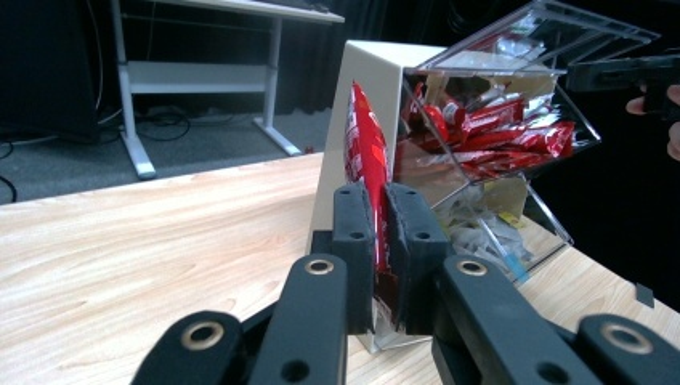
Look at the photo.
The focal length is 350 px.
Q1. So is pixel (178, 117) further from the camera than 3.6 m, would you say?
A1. No

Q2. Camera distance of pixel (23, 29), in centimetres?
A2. I'd estimate 116.2 cm.

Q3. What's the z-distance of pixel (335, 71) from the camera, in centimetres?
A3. Depth: 247.0 cm.

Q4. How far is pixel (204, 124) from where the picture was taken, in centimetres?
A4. I'd estimate 206.0 cm.

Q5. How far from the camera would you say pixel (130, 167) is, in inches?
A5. Maybe 61.4 in.

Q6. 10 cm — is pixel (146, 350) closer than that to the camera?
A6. No

